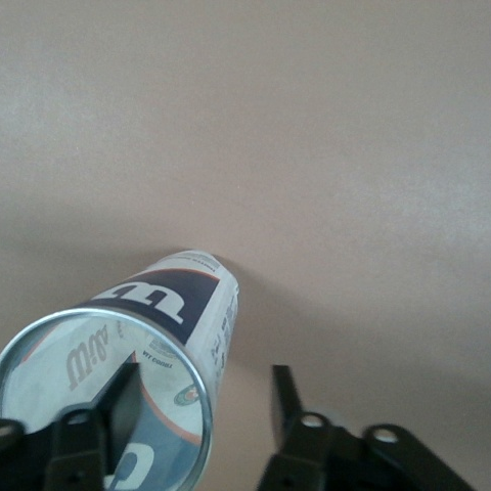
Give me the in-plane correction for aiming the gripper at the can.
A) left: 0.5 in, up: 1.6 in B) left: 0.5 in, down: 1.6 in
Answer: A)
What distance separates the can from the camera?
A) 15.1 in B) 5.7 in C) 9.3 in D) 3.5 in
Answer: B)
